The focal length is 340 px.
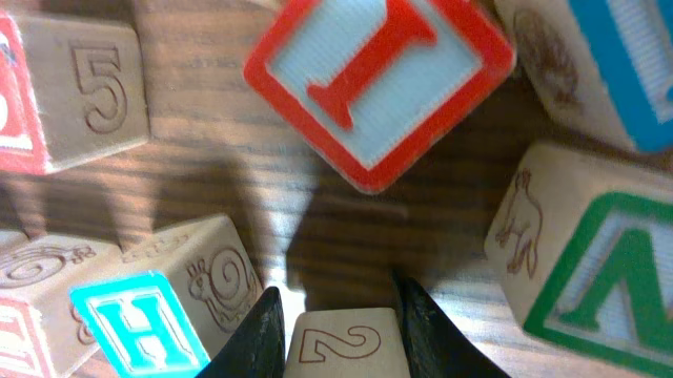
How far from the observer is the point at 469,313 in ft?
0.31

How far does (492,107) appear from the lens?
0.249 feet

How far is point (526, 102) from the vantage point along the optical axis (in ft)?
0.24

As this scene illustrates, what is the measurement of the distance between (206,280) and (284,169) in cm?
3.4

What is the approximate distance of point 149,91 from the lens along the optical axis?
0.09m

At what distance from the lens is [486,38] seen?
46 millimetres

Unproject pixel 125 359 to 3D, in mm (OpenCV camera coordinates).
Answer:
(-52, 43, 85)

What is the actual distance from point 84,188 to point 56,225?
22 mm

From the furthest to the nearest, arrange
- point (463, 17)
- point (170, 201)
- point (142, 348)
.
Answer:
1. point (170, 201)
2. point (142, 348)
3. point (463, 17)

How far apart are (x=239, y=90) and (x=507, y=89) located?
0.06 m

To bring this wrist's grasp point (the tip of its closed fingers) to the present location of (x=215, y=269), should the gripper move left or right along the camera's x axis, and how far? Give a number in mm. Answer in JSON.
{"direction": "left", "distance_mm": 30}

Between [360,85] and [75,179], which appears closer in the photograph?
[360,85]

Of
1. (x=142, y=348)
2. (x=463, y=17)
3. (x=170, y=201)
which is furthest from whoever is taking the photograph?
(x=170, y=201)

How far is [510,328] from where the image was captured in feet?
0.31

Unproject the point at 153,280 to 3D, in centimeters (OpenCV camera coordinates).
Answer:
(-3.9, 2.0, 7.4)

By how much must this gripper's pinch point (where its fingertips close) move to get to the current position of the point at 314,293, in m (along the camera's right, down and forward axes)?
(-0.005, -0.003, 0.008)

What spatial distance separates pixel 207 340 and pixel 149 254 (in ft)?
0.09

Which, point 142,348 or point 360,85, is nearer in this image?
point 360,85

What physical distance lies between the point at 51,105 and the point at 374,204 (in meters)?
0.07

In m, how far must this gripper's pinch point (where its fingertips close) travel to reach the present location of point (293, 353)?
0.02

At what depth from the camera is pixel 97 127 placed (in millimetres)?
78

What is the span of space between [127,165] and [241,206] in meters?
0.04

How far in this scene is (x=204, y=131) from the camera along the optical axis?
9.2 centimetres

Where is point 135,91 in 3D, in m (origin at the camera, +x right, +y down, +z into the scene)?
(-0.051, -0.025, 0.088)

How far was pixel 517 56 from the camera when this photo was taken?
0.07 meters

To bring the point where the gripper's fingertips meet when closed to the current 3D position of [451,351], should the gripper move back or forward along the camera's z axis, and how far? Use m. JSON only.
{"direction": "back", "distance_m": 0.035}
